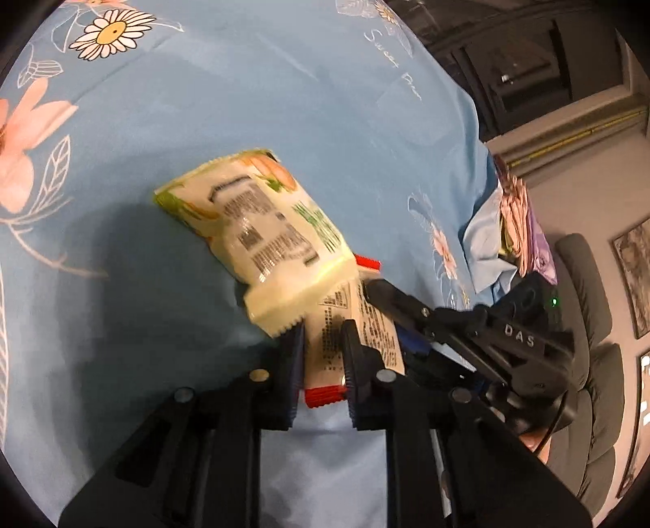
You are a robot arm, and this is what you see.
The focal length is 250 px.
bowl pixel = no bowl visible
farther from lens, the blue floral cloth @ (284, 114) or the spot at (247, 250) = the blue floral cloth @ (284, 114)
